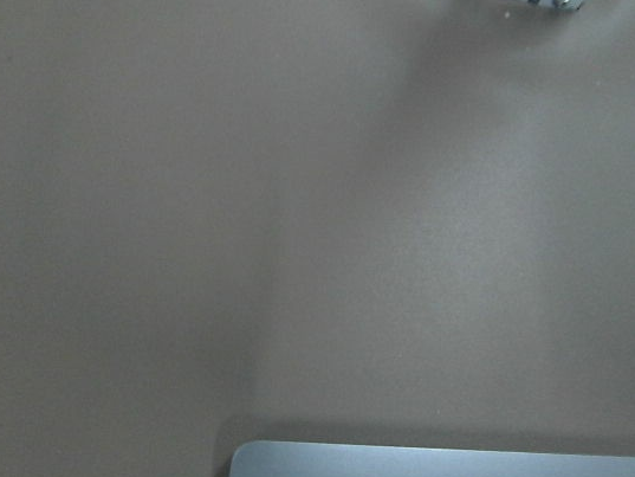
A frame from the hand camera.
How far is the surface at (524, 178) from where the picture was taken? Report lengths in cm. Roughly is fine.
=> 29
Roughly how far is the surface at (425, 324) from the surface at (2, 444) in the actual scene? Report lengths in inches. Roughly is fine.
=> 7
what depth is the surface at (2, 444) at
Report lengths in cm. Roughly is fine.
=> 21
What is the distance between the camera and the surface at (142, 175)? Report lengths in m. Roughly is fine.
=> 0.26
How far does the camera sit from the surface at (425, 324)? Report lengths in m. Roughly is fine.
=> 0.25
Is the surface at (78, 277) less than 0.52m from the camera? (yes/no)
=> Yes.
